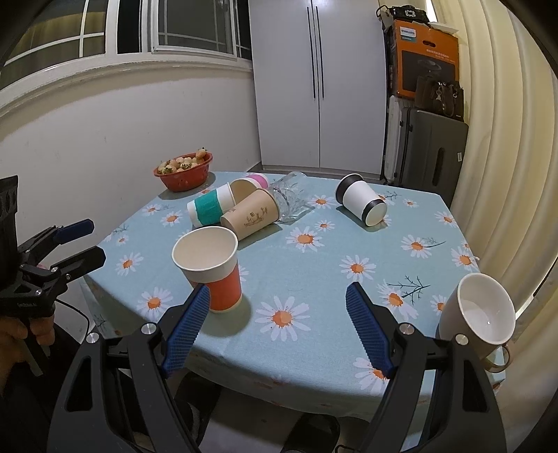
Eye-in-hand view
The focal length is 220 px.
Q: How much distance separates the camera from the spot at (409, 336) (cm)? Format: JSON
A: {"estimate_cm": 6.5}
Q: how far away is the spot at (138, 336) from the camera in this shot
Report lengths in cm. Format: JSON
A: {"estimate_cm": 6.4}
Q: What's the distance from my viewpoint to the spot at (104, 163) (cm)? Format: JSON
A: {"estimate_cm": 55.9}
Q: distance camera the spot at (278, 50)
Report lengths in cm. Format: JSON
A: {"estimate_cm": 117.1}
